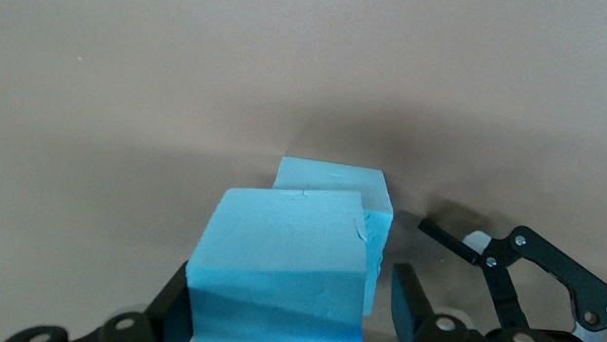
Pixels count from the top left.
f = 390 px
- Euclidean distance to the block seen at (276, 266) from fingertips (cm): 3
